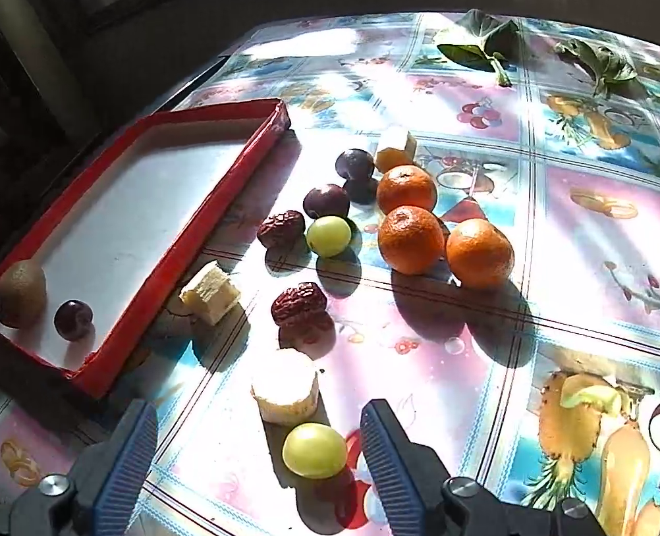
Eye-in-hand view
<question>Give me the range from the camera to the spot at (557,299).
1) 0.085 m
2) 0.128 m
3) 0.193 m
4) 0.290 m</question>
<answer>3)</answer>
<question>Could you estimate how far the spot at (193,514) is from the camera?
1) 0.149 m
2) 0.232 m
3) 0.361 m</question>
<answer>1)</answer>
<question>Camera-to-spot at (346,529) range?
1) 0.089 m
2) 0.037 m
3) 0.138 m
4) 0.057 m</question>
<answer>3)</answer>
<question>What is the depth value of the spot at (246,44)?
1) 0.605 m
2) 0.318 m
3) 0.168 m</question>
<answer>1)</answer>
<question>I'm wondering how far the spot at (246,44) is from the spot at (8,175).
1) 1.385 m
2) 0.656 m</question>
<answer>1)</answer>
